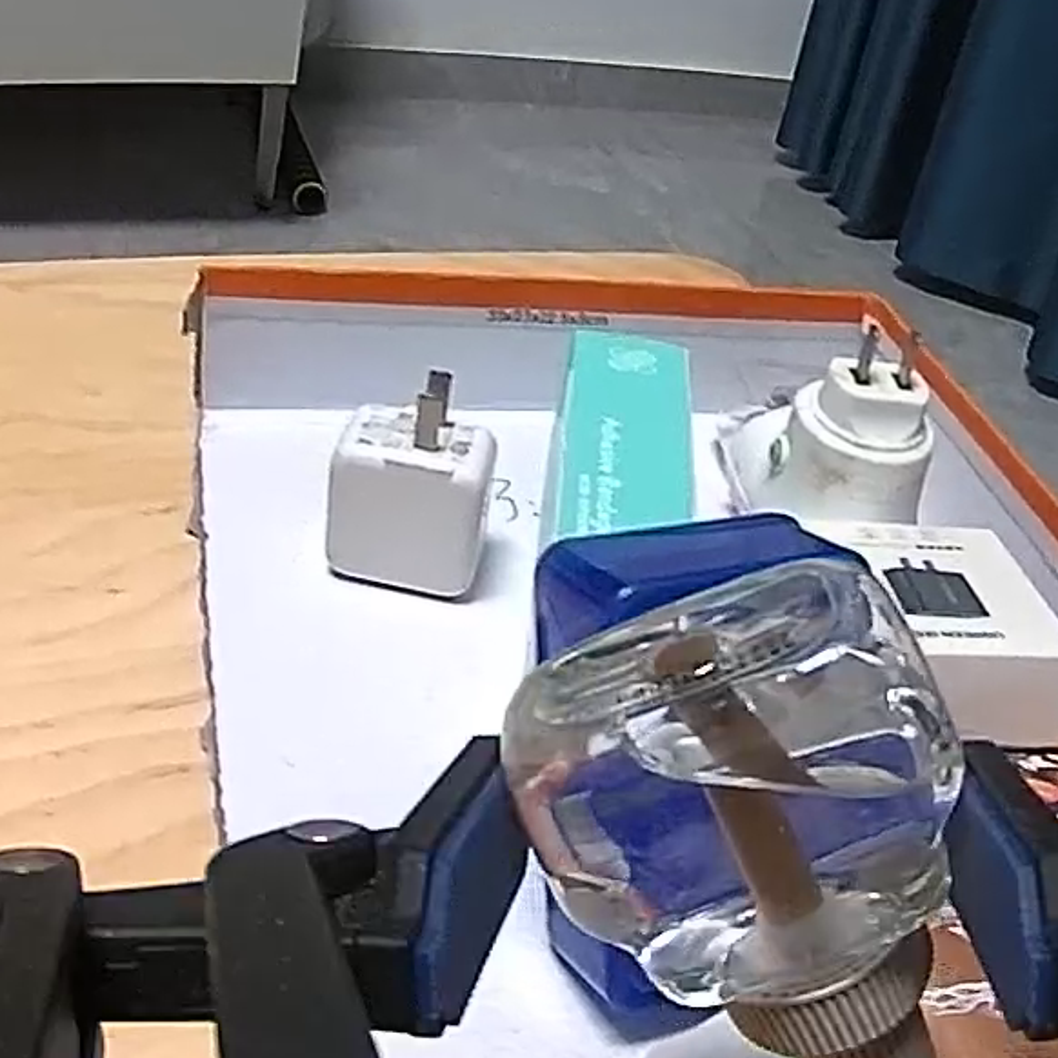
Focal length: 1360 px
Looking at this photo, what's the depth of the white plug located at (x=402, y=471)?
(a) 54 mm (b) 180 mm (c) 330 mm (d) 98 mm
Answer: (c)
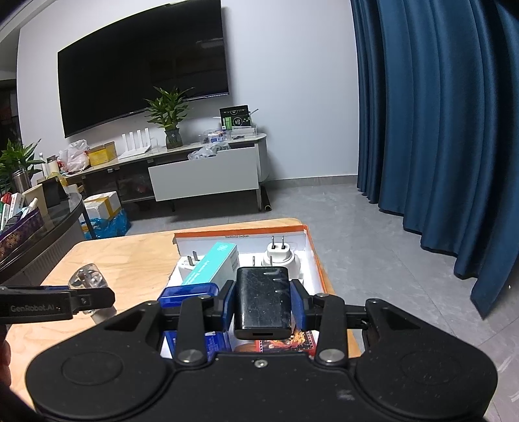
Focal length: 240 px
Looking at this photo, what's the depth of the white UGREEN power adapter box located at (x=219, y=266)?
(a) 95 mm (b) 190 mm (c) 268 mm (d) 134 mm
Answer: (c)
